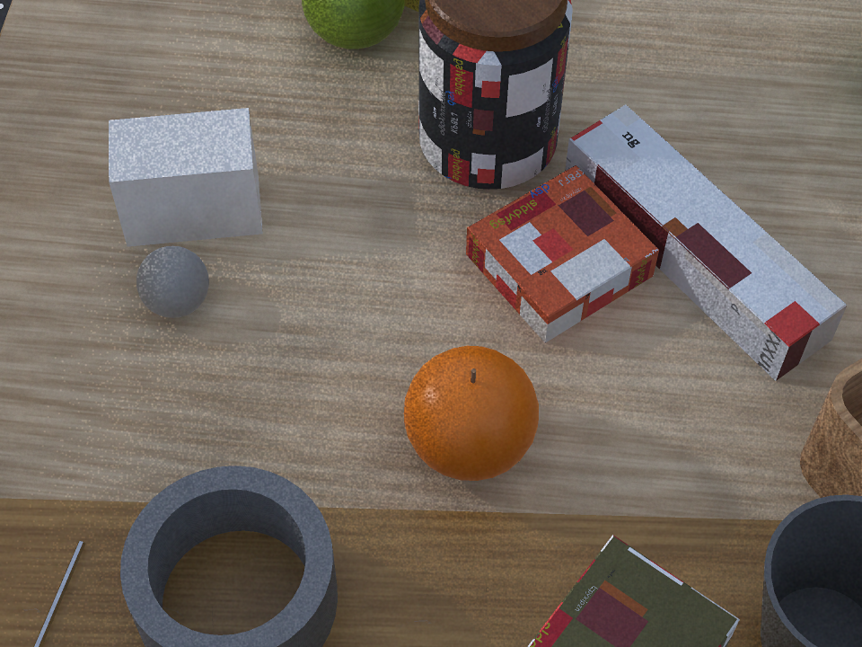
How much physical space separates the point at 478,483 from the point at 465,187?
0.201 meters

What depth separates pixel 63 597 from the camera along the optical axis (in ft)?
2.469

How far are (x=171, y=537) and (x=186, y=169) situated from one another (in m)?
0.213

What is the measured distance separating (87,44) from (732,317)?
45.2 cm

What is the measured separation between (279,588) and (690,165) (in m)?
0.340

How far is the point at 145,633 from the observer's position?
27.36 inches

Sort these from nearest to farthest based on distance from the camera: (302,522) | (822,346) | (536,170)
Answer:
1. (302,522)
2. (822,346)
3. (536,170)

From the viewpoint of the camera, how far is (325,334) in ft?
2.761

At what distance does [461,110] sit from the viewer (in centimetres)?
83.9

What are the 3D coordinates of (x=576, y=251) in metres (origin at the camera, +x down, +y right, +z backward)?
(-0.041, 0.083, -0.840)

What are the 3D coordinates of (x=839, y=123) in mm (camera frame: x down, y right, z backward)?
(-126, 257, -930)

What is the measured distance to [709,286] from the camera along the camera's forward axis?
83.0cm

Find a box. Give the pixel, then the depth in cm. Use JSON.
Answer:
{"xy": [560, 252], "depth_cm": 83.9}

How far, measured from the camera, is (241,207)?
0.856 m

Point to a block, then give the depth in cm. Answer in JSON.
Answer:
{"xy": [185, 177], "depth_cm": 82.8}

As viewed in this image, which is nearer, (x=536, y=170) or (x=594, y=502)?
(x=594, y=502)

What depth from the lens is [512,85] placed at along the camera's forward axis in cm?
81.7

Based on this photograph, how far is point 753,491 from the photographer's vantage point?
789 mm

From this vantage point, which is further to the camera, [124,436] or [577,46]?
[577,46]
